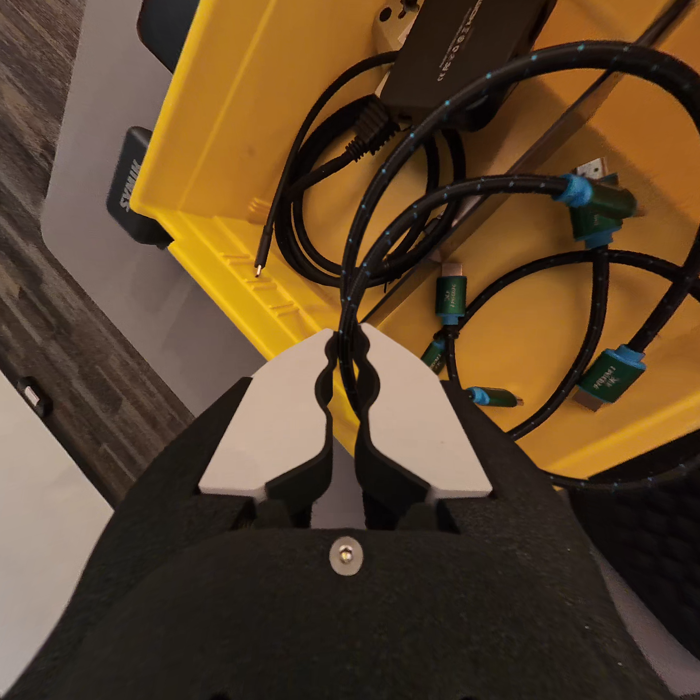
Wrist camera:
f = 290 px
| the spot at (288,280) range from camera (cm) | 21.7 |
| true distance the spot at (520,239) to the spot at (33,157) (cm) | 227.4 |
| nearer to lens (the spot at (398,366) / the spot at (520,239)) | spot at (398,366) |
| the spot at (390,434) z-depth (cm) | 7.6 |
| the spot at (33,157) distance from lens (cm) | 145.1 |
